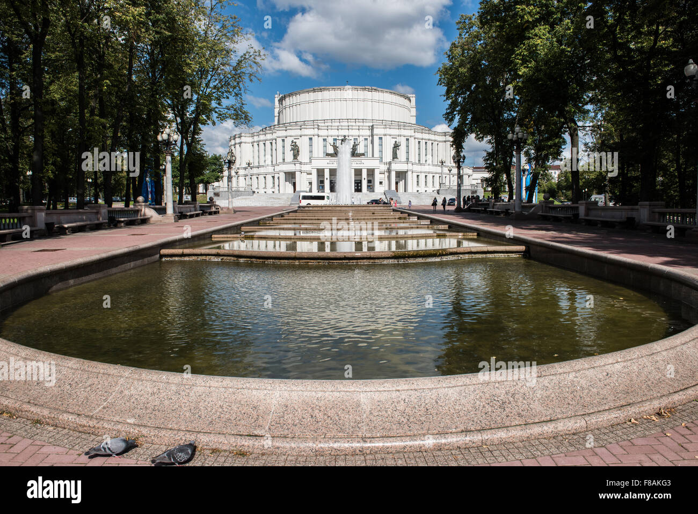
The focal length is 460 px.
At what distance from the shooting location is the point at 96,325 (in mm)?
7062

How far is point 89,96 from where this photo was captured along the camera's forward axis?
28.9m

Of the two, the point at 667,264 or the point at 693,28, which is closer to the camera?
the point at 667,264

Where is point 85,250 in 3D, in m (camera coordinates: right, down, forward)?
(-7.85, -0.21, 13.58)

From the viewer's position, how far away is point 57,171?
38531 millimetres

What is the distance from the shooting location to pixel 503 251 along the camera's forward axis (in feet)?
47.4

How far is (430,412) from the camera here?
3.50m

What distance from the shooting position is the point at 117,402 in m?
3.73

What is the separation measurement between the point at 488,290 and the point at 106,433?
7665 millimetres

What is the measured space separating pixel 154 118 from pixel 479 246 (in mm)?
27053

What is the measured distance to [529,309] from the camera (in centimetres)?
783

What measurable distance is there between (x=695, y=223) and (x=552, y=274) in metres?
9.17

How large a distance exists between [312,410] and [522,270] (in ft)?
32.0

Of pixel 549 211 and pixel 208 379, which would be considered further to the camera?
pixel 549 211

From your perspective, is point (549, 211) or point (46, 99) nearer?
point (46, 99)

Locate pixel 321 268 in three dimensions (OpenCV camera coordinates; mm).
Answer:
(-732, 305, 12297)

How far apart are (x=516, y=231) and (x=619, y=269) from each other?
11089mm

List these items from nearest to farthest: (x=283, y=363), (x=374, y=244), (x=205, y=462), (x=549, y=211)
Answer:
(x=205, y=462) < (x=283, y=363) < (x=374, y=244) < (x=549, y=211)

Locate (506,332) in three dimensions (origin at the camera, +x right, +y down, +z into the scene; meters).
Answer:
(2.24, 1.08, 6.47)

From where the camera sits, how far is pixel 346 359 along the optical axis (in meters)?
5.41

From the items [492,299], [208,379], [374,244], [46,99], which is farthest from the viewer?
[46,99]

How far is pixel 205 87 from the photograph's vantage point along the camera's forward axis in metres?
38.7

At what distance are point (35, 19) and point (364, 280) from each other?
65.8 feet
